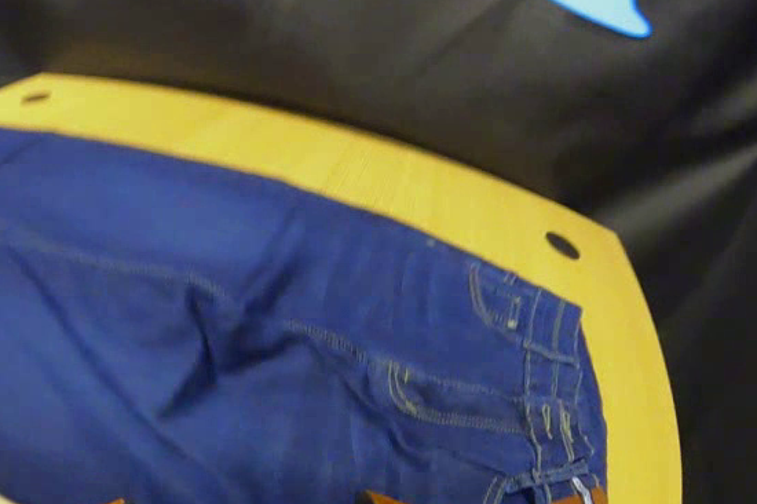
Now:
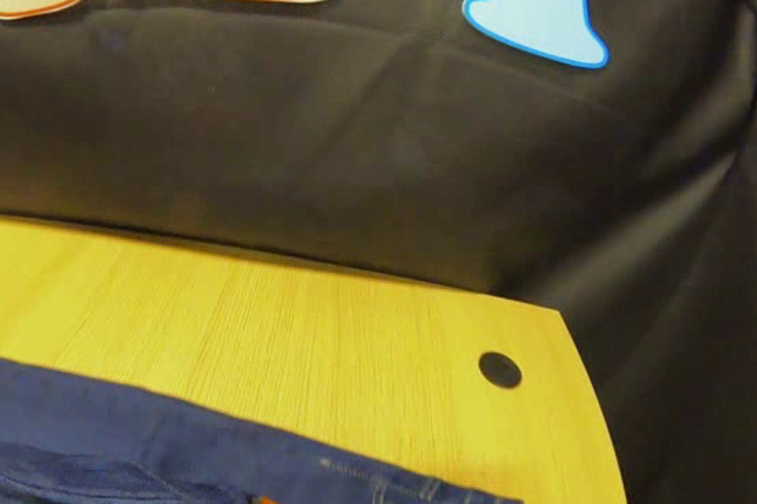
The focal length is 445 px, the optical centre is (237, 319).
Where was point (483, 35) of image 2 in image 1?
[555, 2]
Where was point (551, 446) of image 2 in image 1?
[600, 298]
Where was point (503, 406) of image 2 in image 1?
[564, 269]
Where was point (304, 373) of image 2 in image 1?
[417, 206]
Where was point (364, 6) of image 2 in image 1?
out of view
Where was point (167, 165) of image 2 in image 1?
[314, 60]
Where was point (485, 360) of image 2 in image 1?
[550, 236]
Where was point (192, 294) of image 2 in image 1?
[328, 150]
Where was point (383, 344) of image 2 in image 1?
[473, 204]
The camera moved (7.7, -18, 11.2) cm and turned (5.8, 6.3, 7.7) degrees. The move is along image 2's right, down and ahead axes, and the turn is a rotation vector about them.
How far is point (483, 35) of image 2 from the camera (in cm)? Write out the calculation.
Match in image 1: (555, 2)
Lens distortion: too large to triangulate
Depth by eye ≈ 30.9 cm
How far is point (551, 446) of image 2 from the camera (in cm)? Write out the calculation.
Match in image 1: (600, 298)
Lens distortion: too large to triangulate
Depth by eye ≈ 33.8 cm
